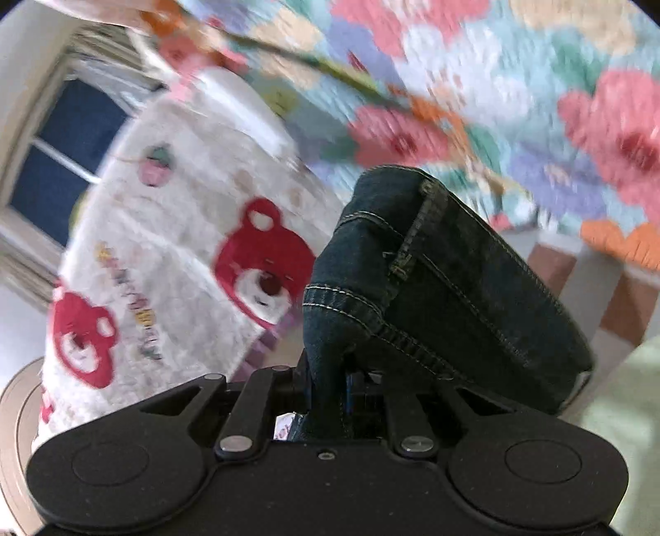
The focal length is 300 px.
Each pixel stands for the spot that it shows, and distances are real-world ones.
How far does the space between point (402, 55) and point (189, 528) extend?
369 millimetres

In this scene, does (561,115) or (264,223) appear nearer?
(561,115)

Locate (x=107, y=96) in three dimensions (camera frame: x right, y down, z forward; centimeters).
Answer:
(-167.0, -143.5, 156.2)

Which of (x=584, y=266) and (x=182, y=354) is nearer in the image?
(x=584, y=266)

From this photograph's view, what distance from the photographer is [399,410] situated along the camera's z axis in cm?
6.9

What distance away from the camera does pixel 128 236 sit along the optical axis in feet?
1.50

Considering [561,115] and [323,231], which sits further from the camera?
[323,231]

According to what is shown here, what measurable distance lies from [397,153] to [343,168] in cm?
8.8

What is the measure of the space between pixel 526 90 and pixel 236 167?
0.43 meters

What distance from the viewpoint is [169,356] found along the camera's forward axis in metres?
0.54

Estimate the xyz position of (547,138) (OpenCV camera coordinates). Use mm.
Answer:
(209, -137, 209)

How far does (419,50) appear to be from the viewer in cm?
22.9

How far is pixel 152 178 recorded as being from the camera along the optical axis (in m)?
0.44

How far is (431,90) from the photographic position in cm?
26.7

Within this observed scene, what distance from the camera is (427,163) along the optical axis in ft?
1.35

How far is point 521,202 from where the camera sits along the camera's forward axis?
1.041ft

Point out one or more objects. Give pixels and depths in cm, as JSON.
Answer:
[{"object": "bear blanket", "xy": [186, 231], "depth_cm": 46.8}]

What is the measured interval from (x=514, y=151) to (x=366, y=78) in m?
0.26
